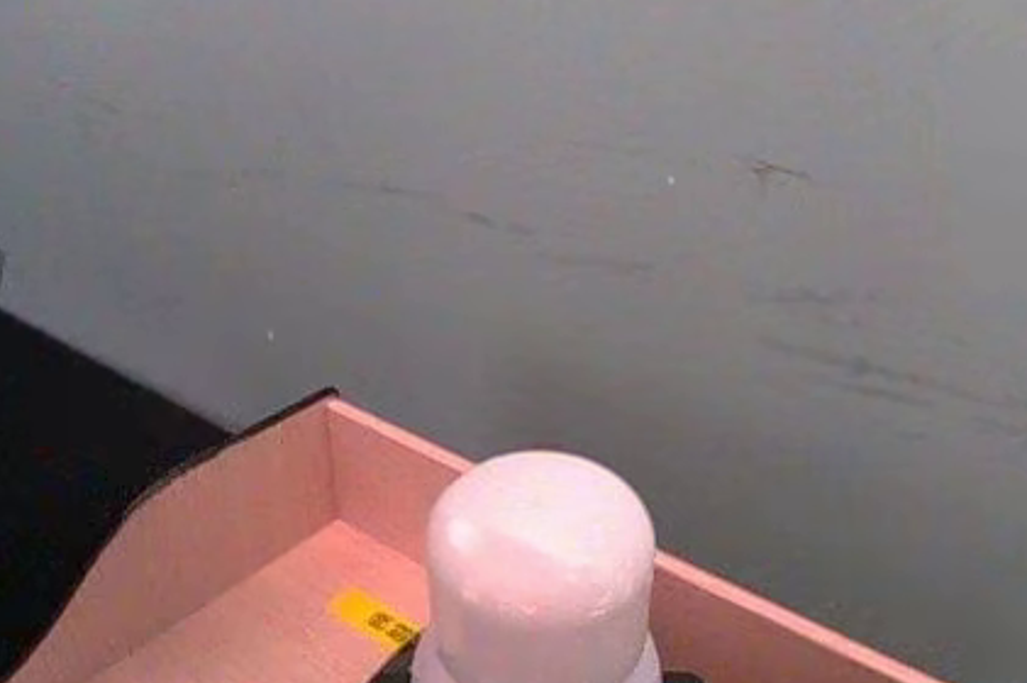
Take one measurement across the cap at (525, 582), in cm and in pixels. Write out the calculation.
Real span ~ 3.1 cm
Opposite edges: (430, 582), (650, 582)
Span in the image = 650 - 430 = 220 px
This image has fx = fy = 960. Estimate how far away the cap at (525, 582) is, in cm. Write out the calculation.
Distance from the camera = focal length * real span / span in the image = 960 * 3.1 / 220 = 13.5 cm
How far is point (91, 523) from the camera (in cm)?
51.5
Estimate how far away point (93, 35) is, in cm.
50.8
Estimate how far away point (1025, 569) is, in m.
0.308
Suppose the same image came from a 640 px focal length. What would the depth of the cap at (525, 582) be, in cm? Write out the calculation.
Distance from the camera = focal length * real span / span in the image = 640 * 3.1 / 220 = 9.0 cm
